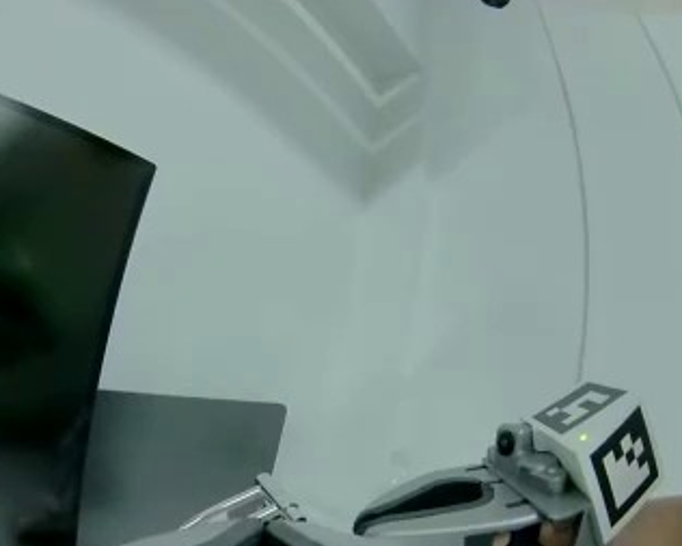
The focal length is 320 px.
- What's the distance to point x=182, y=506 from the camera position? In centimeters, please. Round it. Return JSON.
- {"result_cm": 36}
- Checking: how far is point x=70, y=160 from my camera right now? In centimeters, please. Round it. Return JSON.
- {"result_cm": 17}
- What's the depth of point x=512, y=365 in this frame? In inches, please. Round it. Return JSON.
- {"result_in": 26}
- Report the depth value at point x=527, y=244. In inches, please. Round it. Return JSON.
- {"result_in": 29}
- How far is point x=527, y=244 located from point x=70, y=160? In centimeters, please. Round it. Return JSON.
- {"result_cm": 83}
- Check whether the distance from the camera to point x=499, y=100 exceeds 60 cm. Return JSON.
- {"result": true}
